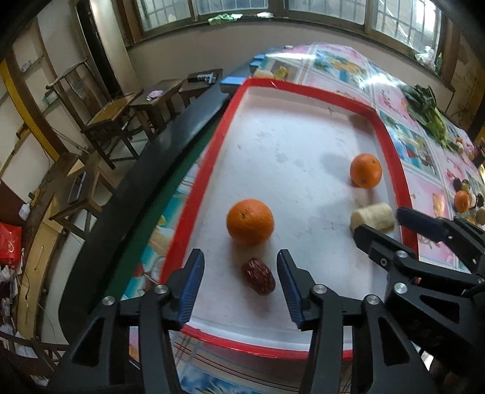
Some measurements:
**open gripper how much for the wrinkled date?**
Approximately 2.0 cm

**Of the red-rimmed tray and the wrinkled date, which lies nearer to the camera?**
The wrinkled date

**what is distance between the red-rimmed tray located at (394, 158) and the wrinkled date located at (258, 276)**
Approximately 19.2 cm

